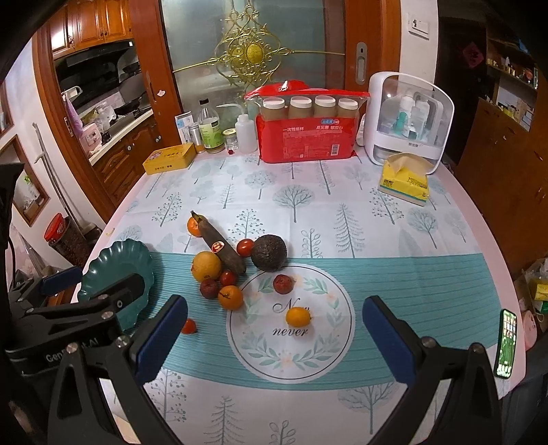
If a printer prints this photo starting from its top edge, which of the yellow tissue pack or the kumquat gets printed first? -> the yellow tissue pack
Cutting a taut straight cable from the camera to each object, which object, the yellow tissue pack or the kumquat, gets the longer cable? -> the yellow tissue pack
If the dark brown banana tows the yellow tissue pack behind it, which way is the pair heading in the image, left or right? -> left
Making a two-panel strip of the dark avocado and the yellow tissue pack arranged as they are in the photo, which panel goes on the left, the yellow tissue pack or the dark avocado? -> the dark avocado
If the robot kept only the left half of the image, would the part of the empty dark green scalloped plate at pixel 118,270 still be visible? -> yes
